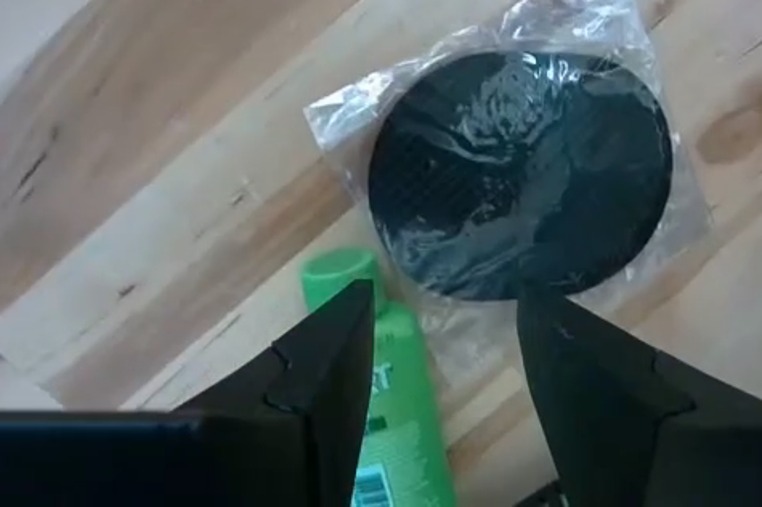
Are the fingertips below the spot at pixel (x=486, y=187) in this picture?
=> Yes.
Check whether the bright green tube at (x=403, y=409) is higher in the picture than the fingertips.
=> No.
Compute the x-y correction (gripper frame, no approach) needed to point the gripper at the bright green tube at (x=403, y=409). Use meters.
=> Move the gripper 0.009 meters to the left and 0.045 meters down.
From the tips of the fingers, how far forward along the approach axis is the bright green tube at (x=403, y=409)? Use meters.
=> 0.024 meters ahead.
